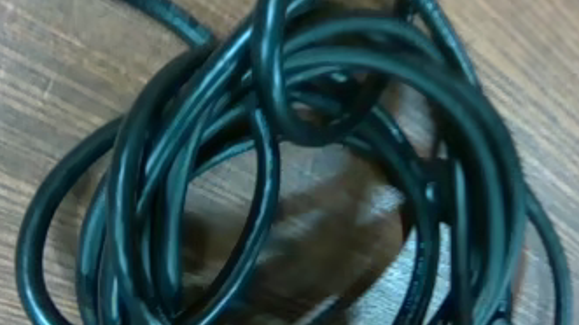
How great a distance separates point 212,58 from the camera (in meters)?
0.114

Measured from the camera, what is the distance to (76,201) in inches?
5.36

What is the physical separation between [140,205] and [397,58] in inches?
2.64

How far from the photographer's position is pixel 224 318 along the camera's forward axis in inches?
6.31

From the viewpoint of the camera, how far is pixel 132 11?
13.1cm

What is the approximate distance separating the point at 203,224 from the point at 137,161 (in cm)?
4.2

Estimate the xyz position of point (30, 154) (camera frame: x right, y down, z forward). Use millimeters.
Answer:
(-60, -2, 130)

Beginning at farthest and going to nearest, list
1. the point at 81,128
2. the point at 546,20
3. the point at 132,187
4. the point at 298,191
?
the point at 546,20, the point at 298,191, the point at 81,128, the point at 132,187

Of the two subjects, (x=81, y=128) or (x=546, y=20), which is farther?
(x=546, y=20)

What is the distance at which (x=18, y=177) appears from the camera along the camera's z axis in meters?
0.130

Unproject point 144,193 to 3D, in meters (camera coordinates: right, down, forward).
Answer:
(-0.030, 0.006, 0.116)

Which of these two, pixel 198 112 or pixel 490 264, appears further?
pixel 490 264

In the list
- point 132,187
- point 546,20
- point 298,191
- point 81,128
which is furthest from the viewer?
point 546,20

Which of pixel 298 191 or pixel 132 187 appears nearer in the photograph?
pixel 132 187

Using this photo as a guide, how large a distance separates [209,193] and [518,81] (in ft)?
0.346

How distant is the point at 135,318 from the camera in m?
0.116

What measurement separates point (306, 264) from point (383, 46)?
6.8 cm

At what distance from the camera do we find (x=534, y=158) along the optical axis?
0.631 feet

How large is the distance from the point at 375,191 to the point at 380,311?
4.2 centimetres

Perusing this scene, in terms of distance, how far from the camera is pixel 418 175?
16.0 cm

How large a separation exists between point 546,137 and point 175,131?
135 mm

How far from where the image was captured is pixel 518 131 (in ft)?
0.613

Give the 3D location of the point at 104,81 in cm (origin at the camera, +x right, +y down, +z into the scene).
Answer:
(-4.3, -1.9, 13.2)
